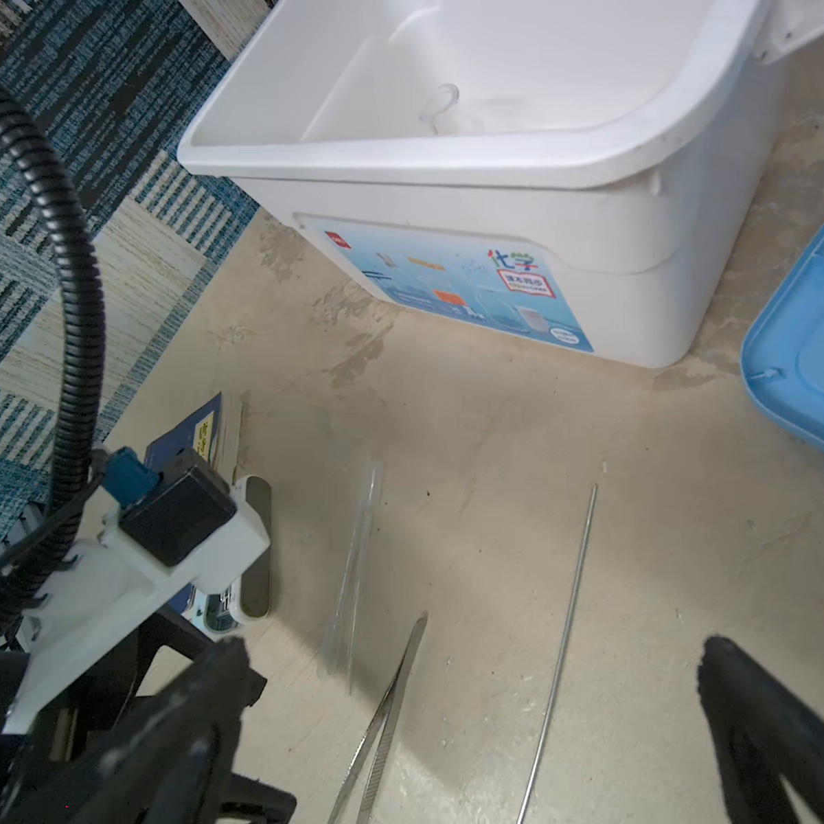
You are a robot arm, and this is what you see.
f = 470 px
(1) Of the left or right border of the picture, which does the white bin at 539,213 sit nearer to?
A: left
B: right
Solution: B
(2) For the quickest grab of the white bin at 539,213, should the gripper parked at the right or left edge of the picture be used?
A: right
B: left
Solution: A
